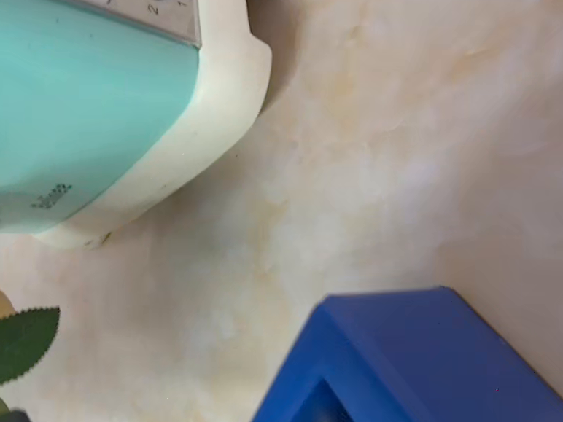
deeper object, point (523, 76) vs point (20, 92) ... Point (20, 92).
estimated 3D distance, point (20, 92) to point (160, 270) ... 145 mm.
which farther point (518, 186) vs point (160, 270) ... Point (160, 270).
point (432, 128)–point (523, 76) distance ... 33 mm.
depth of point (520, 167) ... 155 mm.
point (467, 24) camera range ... 175 mm.
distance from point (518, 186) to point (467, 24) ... 56 mm.
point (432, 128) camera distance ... 180 mm.
